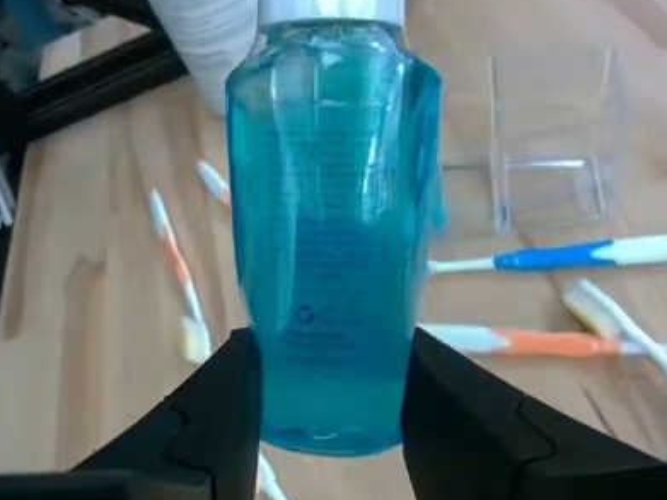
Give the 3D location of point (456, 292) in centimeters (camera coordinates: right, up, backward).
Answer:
(6.9, -2.4, -32.3)

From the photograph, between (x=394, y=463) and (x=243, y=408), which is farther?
(x=394, y=463)

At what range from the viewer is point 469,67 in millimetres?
429

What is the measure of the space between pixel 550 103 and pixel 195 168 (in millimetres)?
266

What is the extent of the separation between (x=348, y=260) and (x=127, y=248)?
36.3 cm

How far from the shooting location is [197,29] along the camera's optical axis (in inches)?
15.48

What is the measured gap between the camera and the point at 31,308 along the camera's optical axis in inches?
15.95

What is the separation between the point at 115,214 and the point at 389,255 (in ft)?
1.32

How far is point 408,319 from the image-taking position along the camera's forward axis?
94 mm

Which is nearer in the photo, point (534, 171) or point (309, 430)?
point (309, 430)

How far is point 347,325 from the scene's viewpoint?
0.296 ft

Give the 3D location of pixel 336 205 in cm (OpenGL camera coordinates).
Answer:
(0.0, 0.7, -8.7)

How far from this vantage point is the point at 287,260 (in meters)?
0.09

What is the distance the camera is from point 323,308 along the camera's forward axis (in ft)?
0.29

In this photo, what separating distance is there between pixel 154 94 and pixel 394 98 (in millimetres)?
495

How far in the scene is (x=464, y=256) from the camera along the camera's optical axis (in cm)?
33.5

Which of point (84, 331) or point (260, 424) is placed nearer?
point (260, 424)

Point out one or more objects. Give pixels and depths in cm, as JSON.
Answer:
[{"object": "blue toothpaste tube", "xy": [330, 251], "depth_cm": 8.8}]
